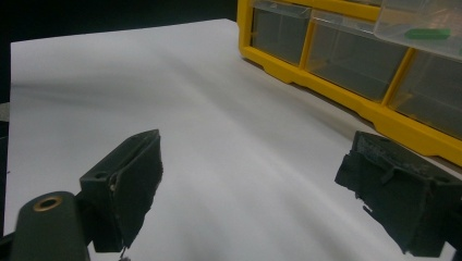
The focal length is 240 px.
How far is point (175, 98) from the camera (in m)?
0.32
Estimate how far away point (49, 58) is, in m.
0.42
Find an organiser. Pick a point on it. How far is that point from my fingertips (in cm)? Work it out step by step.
Where the fingertips would meet: pixel (249, 144), depth ≈ 11.2 cm
Organiser: pixel (355, 60), depth ≈ 27.8 cm
Forward = object depth − fingertip depth = 27.8 − 11.2 = 16.6 cm
Right of the fingertips ≈ 13.9 cm
Down from the fingertips ≈ -8.9 cm
Total distance = √(forward² + right² + down²) = √(16.6² + 13.9² + (-8.9)²) = 23.4 cm
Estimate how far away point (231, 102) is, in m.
0.31
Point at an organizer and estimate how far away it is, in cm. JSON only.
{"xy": [411, 110], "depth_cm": 24.7}
